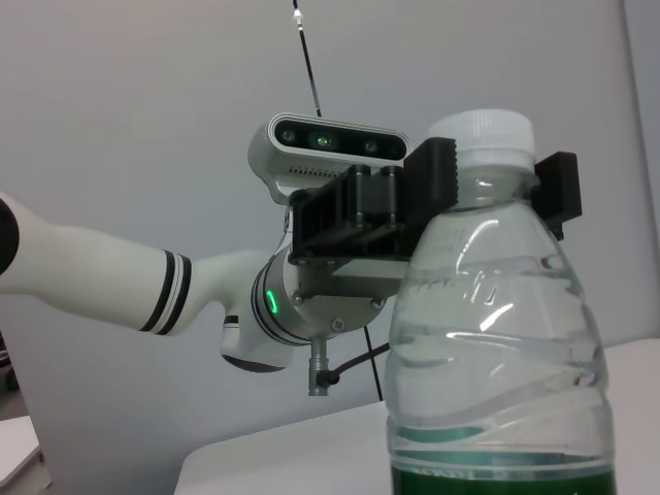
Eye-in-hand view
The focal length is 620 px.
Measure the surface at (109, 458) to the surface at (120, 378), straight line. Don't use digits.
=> ten centimetres
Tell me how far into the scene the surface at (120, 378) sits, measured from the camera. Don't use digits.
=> seventy-three centimetres
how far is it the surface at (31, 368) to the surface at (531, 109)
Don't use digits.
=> sixty-four centimetres
